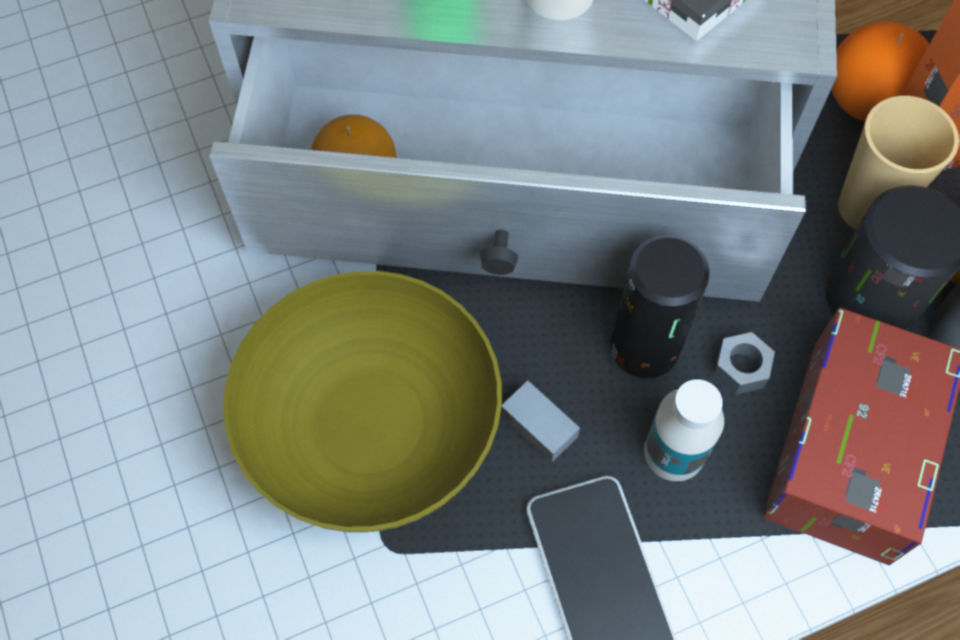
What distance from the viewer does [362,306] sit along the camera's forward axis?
848 millimetres

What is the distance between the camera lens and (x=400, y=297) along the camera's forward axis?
84.1 centimetres

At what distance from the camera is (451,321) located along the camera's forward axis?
83.0cm

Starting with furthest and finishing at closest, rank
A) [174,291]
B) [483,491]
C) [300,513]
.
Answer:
[174,291] > [483,491] > [300,513]

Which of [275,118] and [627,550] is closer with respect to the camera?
[627,550]

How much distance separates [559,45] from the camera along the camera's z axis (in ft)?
2.568

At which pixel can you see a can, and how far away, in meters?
(898, 256), 0.774 meters

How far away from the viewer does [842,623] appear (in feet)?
5.105

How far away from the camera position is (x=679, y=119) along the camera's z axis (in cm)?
93.5

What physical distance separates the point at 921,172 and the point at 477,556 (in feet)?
1.376

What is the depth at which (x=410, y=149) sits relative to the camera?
92.5 centimetres

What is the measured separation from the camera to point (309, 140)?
0.929m

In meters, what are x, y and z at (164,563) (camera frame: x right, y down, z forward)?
(-0.223, 0.172, 0.798)

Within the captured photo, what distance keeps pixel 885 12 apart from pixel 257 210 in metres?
1.546

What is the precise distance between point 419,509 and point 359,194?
22.3 cm

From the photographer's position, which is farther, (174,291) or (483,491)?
(174,291)

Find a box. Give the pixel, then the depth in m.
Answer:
(867, 438), 0.764 m

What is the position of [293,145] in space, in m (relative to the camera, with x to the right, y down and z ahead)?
(-0.153, -0.143, 0.927)

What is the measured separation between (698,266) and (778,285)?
17.0cm
